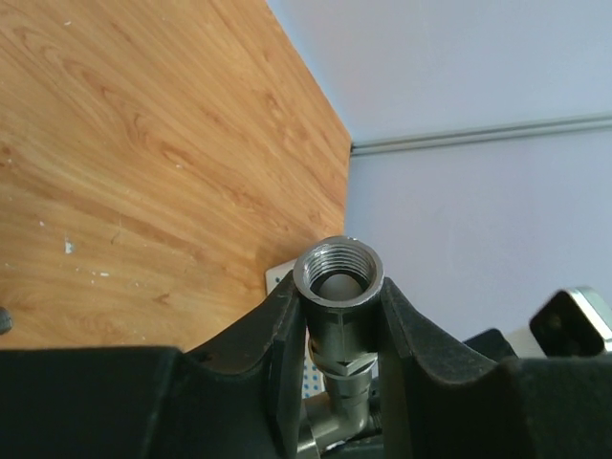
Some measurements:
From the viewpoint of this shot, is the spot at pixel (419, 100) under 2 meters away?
yes
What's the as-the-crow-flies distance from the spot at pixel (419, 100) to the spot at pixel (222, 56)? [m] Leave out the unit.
0.491
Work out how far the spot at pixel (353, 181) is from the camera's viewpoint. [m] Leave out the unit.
1.082
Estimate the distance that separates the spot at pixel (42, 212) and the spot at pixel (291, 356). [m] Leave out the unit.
0.320
